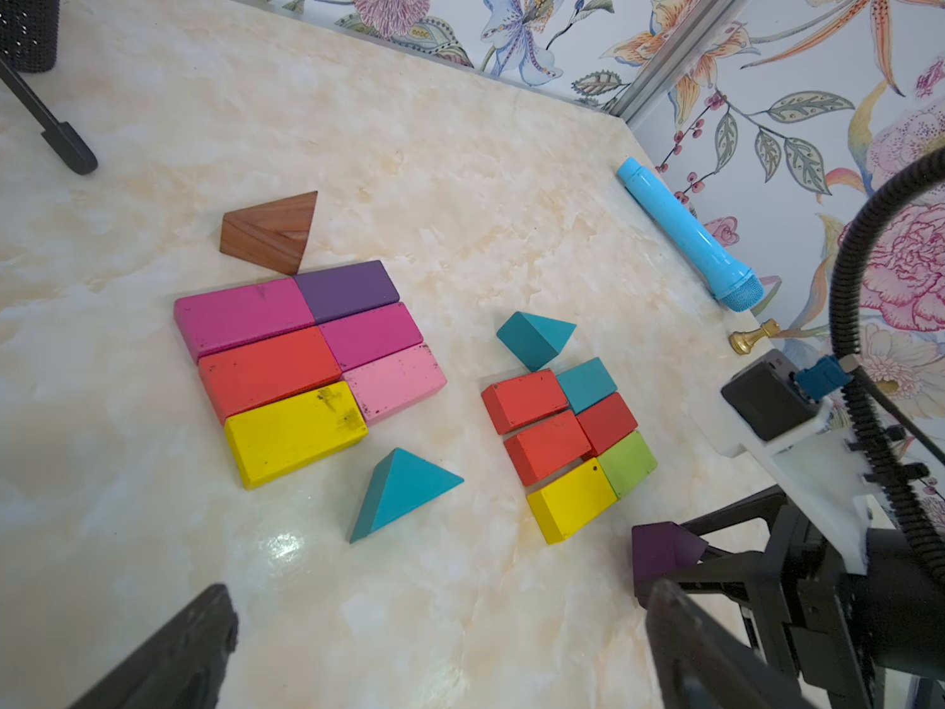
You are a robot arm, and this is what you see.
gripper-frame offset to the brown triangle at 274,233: Left 90 mm, up 46 mm and forward 171 mm
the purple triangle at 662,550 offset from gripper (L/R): Right 130 mm
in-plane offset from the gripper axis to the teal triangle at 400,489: Left 20 mm and down 48 mm
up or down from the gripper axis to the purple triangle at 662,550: Down
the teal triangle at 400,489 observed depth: 198 mm
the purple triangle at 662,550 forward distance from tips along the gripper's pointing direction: 118 mm
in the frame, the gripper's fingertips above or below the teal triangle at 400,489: Below
